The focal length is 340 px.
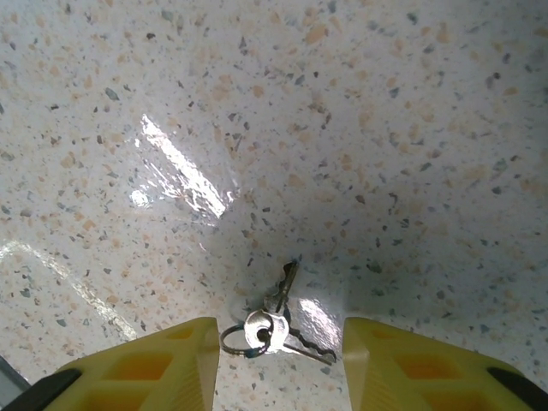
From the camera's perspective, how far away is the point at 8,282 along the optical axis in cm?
12.0

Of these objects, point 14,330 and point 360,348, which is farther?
point 14,330

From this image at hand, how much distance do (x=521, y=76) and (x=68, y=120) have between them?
122 millimetres

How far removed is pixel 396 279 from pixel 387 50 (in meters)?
0.06

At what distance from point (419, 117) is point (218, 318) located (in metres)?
0.09

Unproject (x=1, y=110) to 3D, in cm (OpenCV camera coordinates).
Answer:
(-8.4, -3.0, 10.2)

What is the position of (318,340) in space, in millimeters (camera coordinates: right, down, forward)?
(14, 42, 106)

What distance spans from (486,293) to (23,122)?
146 millimetres

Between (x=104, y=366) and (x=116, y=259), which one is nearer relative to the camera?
(x=104, y=366)

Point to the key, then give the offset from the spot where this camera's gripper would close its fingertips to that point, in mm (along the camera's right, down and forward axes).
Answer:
[287, 285], offset (2, -11, 10)

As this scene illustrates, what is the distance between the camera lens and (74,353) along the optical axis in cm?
12.4

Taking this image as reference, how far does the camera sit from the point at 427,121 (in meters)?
0.09

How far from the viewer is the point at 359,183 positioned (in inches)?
3.59

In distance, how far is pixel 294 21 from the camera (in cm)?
8.3

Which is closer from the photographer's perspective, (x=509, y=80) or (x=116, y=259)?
(x=509, y=80)

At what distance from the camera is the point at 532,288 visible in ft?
0.30

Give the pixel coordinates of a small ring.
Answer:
(232,340)

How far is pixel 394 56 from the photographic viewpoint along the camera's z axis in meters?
0.08

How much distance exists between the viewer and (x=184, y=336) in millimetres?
79
